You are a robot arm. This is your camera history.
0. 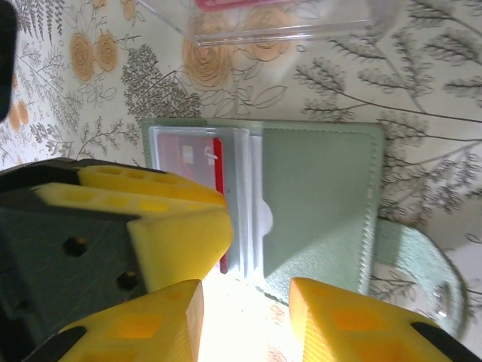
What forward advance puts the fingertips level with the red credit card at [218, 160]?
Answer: 85 millimeters
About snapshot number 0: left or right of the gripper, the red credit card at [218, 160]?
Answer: left
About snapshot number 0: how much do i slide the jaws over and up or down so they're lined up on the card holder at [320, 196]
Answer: right: 36 millimeters, then up: 7 millimeters
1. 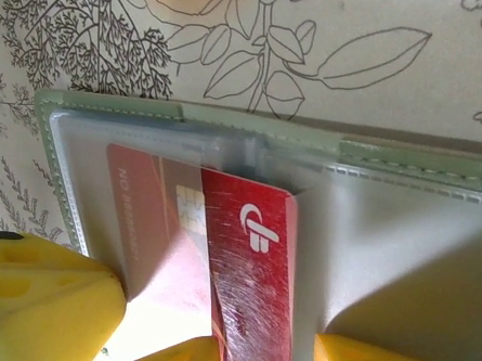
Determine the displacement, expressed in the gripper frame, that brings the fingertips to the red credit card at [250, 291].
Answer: left: 4 millimeters, then up: 12 millimeters, then forward: 7 millimeters
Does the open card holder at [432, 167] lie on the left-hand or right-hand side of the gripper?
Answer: right
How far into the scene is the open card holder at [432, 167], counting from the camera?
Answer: 69 millimeters
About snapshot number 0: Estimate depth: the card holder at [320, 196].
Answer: 138 millimeters
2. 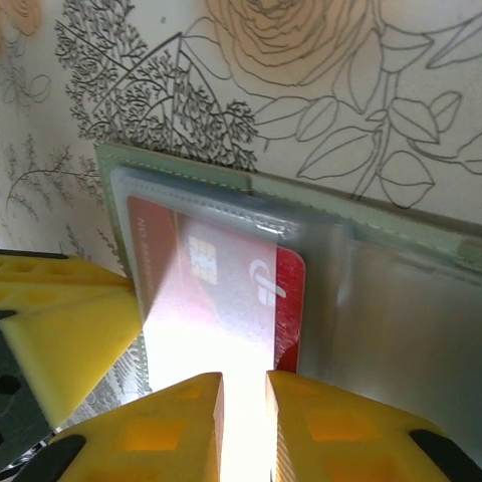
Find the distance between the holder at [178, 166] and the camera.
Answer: 104 millimeters
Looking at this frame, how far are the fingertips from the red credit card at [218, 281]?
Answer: 27 millimeters
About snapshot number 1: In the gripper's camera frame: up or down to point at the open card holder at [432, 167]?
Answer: up
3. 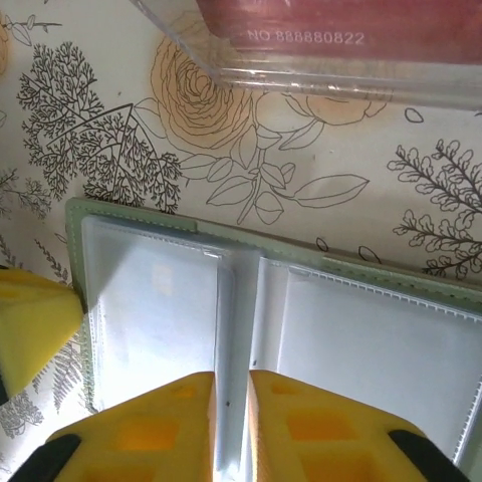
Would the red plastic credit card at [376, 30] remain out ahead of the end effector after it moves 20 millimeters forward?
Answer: yes
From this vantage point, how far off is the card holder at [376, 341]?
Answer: 105 millimeters
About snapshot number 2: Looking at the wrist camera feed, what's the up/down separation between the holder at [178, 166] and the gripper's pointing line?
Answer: up: 45 millimeters
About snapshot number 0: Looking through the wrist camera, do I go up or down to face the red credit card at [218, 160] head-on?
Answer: up
